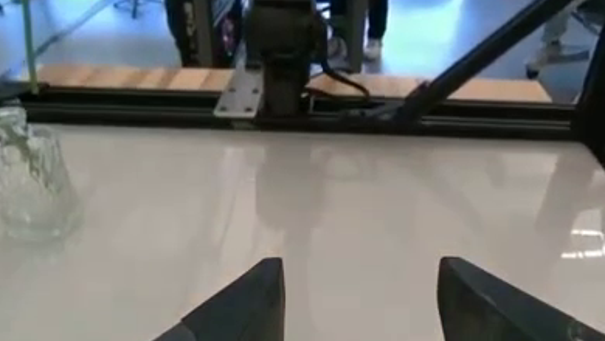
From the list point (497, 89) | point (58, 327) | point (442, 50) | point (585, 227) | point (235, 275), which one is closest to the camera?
point (58, 327)

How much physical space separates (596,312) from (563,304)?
0.024 meters

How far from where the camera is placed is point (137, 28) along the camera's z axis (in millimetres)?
3357

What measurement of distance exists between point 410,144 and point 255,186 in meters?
0.194

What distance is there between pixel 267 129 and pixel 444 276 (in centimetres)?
52.2

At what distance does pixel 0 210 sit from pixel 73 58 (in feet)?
9.126

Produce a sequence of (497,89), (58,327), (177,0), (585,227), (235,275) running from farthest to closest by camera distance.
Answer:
1. (177,0)
2. (497,89)
3. (585,227)
4. (235,275)
5. (58,327)

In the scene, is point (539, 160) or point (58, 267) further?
point (539, 160)

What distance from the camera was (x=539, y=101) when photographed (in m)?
0.660

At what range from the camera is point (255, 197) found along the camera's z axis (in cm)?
49.8

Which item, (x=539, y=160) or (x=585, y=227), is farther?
(x=539, y=160)

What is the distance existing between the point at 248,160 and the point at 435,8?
3.497 m

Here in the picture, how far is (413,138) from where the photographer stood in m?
0.601

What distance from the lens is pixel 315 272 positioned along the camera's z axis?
0.412 metres

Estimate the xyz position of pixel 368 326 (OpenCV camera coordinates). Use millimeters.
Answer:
(49, 115, 365)

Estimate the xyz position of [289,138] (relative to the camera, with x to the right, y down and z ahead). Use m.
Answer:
(-0.015, -0.037, 0.598)

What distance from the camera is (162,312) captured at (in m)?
0.377

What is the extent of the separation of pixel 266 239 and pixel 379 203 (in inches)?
4.74

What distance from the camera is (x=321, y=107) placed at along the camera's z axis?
2.078 feet

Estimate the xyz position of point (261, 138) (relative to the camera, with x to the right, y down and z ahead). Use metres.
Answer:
(-0.048, -0.037, 0.598)

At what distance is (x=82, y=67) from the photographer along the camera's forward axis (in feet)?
2.514

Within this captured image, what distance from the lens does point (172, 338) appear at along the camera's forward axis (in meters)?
0.069

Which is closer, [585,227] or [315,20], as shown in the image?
[585,227]
